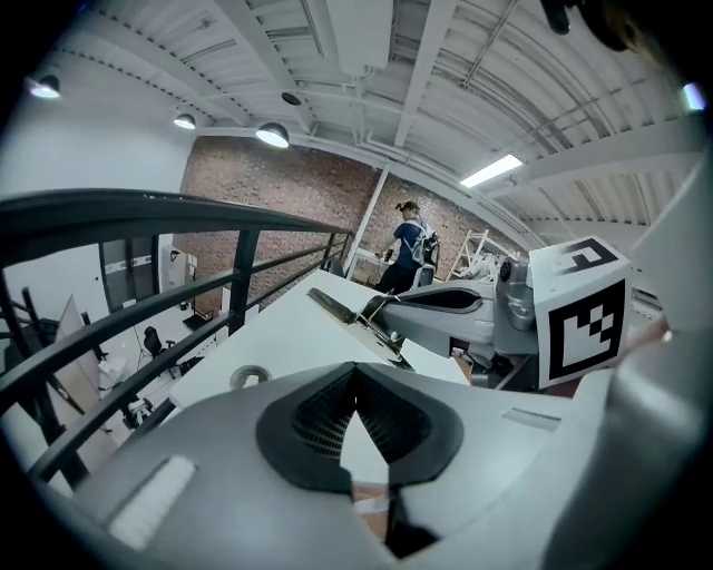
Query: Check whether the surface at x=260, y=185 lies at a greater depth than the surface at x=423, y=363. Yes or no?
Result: yes
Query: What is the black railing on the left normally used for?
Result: It is normally used to keep people from falling over an edge.
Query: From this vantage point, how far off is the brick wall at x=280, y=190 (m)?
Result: 3.24 m
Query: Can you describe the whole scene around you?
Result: I'm above a white work surface beside a black railing, with a lower floor area visible to the left, including an office chair. Another gripper with a black-and-white marker cube is on the right. Farther back, a person wearing a backpack stands in front of a brick wall, under a white ceiling with exposed beams and lights.
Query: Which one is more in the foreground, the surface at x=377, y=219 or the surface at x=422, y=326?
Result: the surface at x=422, y=326
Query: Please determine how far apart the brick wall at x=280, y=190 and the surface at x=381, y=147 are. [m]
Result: 2.27 m
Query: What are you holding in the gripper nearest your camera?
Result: Nothing that I can see.
